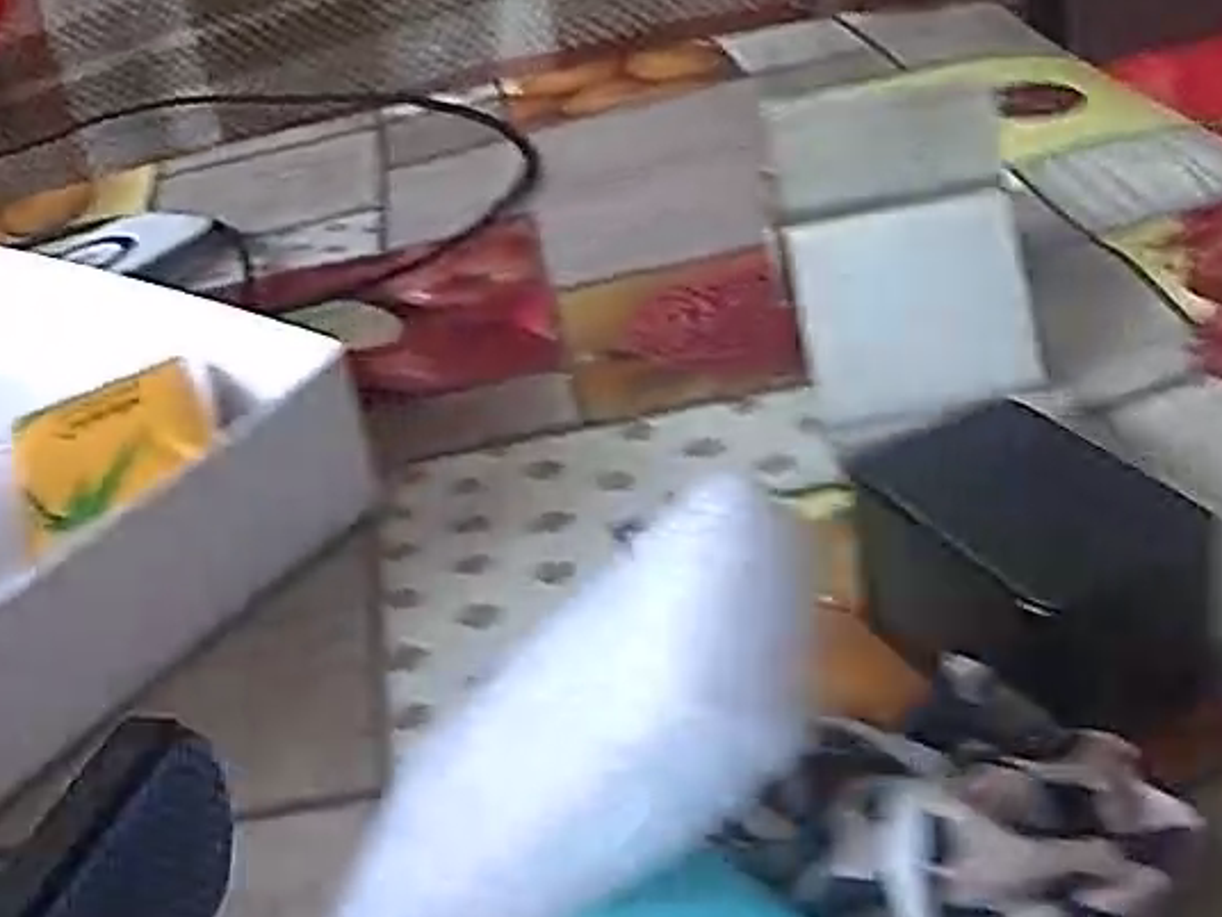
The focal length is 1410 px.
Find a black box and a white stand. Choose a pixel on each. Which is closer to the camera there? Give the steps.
Black box: at (1040, 555), depth ≈ 22.8 cm
White stand: at (903, 258), depth ≈ 33.7 cm
Comparison: 22.8 < 33.7
Closer to the camera: black box
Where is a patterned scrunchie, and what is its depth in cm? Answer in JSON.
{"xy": [972, 851], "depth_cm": 16.8}
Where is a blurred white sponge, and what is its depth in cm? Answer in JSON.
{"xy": [584, 760], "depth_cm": 16.7}
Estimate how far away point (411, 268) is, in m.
0.454
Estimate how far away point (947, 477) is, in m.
0.252
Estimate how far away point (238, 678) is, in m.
0.270
